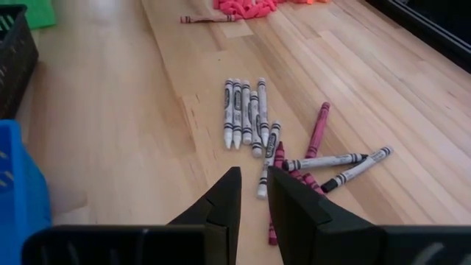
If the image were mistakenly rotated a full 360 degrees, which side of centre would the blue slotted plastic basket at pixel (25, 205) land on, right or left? left
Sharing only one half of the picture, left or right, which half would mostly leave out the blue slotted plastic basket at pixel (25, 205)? right
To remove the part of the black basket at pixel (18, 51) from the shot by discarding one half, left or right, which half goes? left
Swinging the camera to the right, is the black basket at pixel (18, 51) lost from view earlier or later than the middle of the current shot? earlier
